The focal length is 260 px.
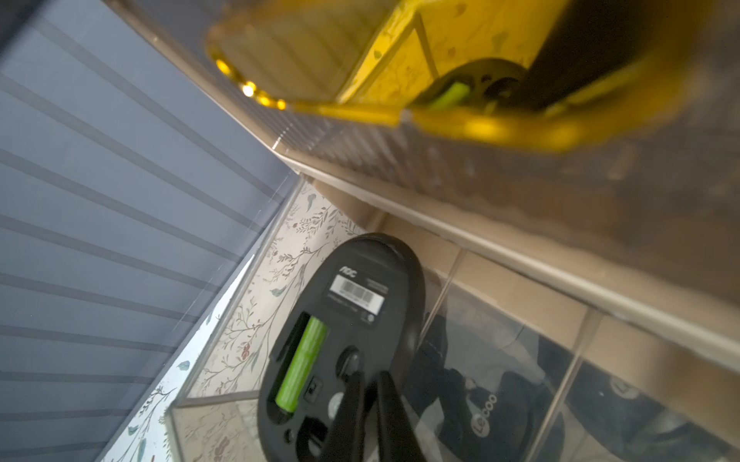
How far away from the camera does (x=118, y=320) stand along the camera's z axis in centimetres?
35.1

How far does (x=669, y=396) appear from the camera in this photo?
5.22 inches

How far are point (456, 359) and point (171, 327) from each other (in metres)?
0.43

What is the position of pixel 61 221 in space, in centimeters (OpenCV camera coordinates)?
(-32.8, -0.9, 27.6)

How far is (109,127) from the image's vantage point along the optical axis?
0.27 meters

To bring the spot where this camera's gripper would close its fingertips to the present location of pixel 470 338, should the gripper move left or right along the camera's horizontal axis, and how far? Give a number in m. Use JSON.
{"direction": "right", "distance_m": 0.073}

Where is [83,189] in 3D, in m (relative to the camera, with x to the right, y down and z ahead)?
(-0.305, -0.041, 0.276)

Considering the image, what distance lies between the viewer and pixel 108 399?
0.39m

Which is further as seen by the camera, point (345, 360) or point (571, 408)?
point (571, 408)

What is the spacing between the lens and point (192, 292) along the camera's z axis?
1.305 ft

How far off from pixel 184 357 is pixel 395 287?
37.2cm

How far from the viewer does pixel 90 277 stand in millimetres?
312

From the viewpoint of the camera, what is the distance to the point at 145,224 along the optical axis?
324mm

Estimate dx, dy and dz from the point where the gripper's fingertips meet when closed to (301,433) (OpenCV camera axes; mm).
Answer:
(-28, 26, 9)

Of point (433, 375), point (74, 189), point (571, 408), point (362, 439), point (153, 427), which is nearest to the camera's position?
point (362, 439)

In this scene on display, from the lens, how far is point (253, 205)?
0.40m

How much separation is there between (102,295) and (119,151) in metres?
0.18

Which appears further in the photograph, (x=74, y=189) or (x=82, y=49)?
(x=74, y=189)

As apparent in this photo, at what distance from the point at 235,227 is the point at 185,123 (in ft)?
0.48

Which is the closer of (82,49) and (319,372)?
(319,372)

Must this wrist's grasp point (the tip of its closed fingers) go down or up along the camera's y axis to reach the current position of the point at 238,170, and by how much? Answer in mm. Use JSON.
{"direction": "up", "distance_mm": 130}

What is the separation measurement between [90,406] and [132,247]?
0.25 meters

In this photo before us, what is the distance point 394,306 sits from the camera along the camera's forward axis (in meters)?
0.11

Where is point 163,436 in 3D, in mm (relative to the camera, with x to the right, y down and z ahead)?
(-247, 231, 309)

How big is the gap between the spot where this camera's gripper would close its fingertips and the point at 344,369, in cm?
1.6

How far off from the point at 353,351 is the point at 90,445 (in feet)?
1.89

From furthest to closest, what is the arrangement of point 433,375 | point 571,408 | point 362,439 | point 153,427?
point 153,427
point 433,375
point 571,408
point 362,439
